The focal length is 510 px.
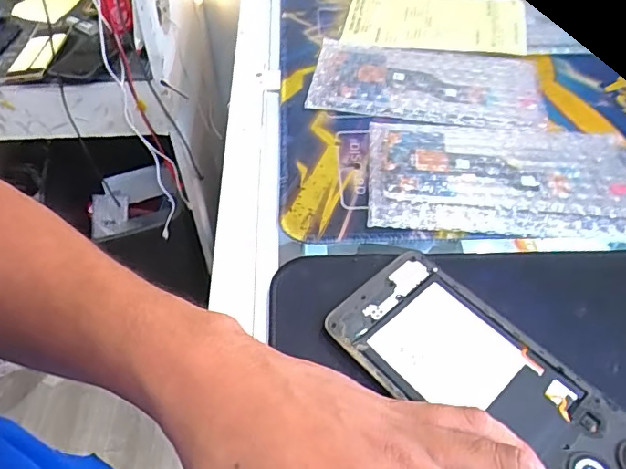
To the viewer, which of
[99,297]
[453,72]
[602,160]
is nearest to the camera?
[99,297]

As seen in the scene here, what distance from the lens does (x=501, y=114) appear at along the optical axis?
1.205 ft

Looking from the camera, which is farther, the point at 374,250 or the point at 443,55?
the point at 443,55

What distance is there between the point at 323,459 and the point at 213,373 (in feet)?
0.199

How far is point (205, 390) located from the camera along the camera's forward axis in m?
0.206

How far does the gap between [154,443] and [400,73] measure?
1.135 meters

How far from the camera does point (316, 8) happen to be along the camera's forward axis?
1.544ft

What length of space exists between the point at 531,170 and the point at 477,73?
0.105 m

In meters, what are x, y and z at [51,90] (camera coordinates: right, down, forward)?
(-0.436, -0.239, 0.847)

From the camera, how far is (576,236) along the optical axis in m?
0.302

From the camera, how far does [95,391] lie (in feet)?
4.015

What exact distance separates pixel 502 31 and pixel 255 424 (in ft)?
1.229

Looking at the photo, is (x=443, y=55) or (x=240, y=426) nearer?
(x=240, y=426)

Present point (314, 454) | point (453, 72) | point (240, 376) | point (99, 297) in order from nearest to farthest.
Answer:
point (314, 454), point (240, 376), point (99, 297), point (453, 72)

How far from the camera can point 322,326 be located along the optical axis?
268 mm

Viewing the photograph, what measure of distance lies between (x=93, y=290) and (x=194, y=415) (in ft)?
0.276

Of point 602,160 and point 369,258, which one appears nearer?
point 369,258

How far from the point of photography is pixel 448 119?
364 mm

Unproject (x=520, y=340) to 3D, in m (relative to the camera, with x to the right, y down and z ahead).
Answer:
(0.106, 0.054, 0.259)

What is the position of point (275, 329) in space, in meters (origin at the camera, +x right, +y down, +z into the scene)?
(-0.021, 0.052, 0.275)

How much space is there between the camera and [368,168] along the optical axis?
1.126ft

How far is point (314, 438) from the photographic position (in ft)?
0.603

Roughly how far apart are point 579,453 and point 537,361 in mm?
44
